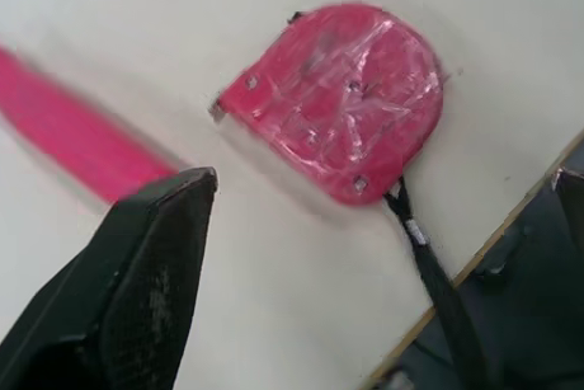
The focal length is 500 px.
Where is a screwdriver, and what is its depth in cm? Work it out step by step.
Location: (60, 126)
Edges: (26, 138), (62, 87)
Size in pixels = sqrt((62 - 26)^2 + (138 - 87)^2) = 62 px
True size ≈ 1.9 cm
Distance = focal length * true size / size in pixels = 500 * 1.9 / 62 = 15.3 cm
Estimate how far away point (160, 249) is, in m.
0.072
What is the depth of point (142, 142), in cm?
16.9
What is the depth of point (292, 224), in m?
0.159
